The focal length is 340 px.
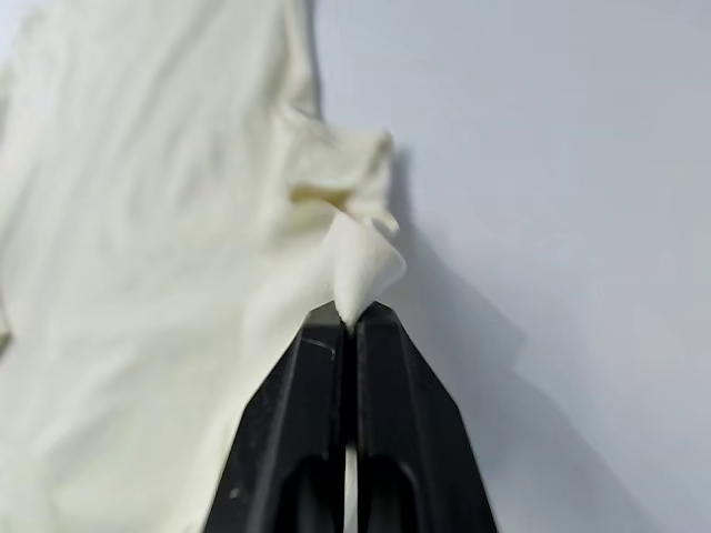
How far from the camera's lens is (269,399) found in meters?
0.06

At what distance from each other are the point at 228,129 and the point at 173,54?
4.08 inches

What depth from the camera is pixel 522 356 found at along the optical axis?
0.11 m

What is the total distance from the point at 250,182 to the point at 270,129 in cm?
3.4

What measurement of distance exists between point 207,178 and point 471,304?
0.525ft

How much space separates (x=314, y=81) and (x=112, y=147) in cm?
16.0

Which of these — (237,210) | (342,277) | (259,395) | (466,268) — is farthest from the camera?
(237,210)

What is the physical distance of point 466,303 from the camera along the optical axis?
0.13 m

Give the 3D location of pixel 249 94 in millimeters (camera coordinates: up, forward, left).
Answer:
(114, 202, 63)

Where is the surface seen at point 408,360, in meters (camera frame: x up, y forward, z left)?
(-0.015, 0.067, -0.010)

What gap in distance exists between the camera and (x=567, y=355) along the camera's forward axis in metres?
0.11

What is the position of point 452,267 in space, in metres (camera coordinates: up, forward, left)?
(0.007, 0.131, -0.038)

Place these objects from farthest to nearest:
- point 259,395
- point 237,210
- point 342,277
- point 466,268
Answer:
point 237,210 → point 466,268 → point 342,277 → point 259,395

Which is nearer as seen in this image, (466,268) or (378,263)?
(378,263)

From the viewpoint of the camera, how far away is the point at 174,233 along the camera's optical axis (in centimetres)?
19.1

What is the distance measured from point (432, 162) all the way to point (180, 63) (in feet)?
0.68

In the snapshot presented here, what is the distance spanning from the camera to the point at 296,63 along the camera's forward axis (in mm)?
198

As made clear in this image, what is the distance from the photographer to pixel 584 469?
0.10 m

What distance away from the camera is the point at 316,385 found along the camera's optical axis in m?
0.06

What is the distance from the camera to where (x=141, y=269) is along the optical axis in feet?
0.64

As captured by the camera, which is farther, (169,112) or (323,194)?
(169,112)

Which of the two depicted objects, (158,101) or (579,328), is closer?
(579,328)
